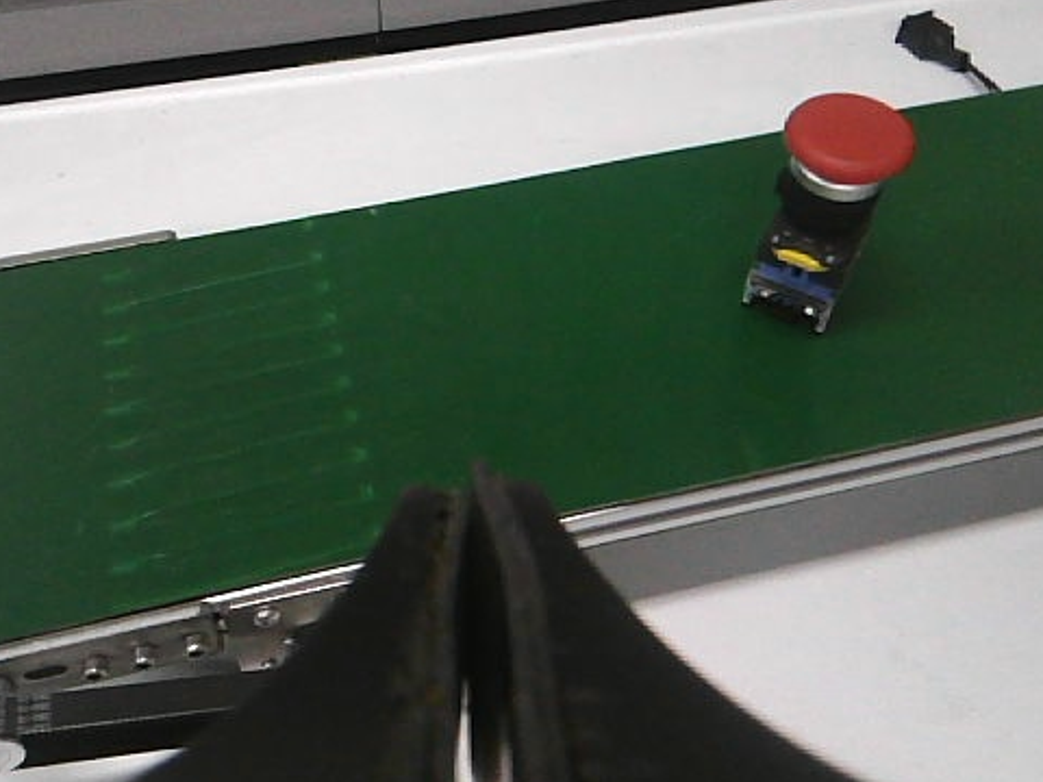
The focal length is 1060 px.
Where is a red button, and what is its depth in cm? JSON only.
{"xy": [848, 140], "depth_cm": 31.1}
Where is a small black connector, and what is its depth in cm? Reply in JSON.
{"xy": [922, 33], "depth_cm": 57.5}
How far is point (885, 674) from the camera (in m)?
0.367
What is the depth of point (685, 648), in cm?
37.5
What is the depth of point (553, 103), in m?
0.563
